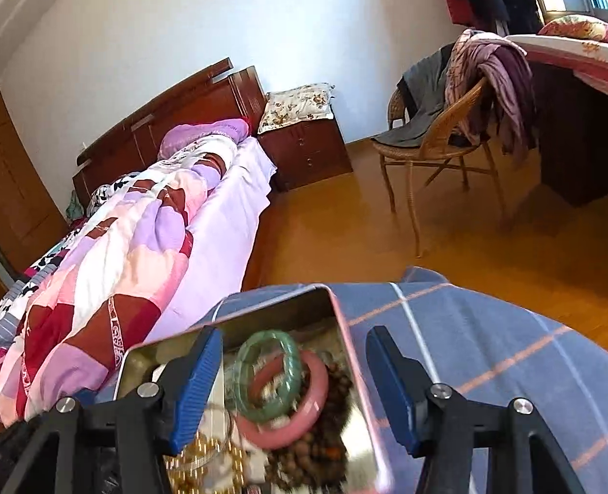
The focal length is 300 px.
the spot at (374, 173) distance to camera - 1.834 meters
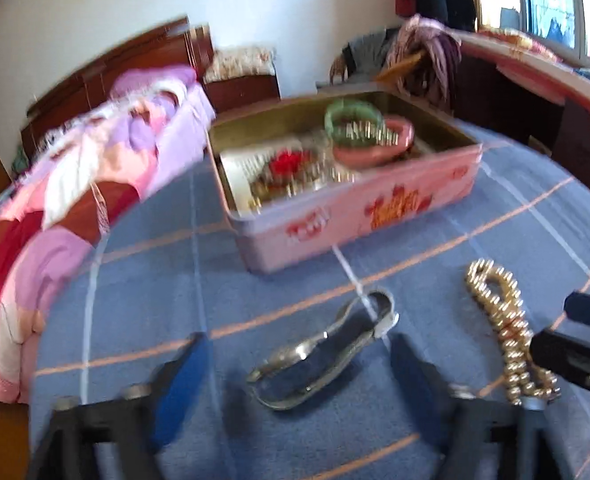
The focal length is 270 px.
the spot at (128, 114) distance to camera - 0.745 meters
